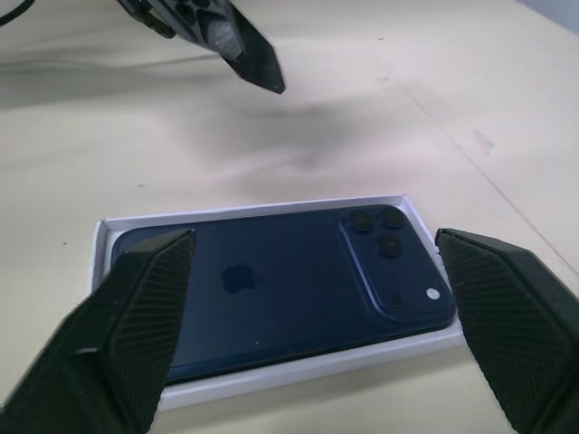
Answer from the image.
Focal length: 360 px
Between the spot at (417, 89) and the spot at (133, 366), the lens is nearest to the spot at (133, 366).
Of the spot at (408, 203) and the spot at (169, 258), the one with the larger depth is the spot at (408, 203).
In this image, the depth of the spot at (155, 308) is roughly 7 cm.
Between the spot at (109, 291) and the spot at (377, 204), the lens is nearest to the spot at (109, 291).
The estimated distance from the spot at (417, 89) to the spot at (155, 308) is 36 cm.
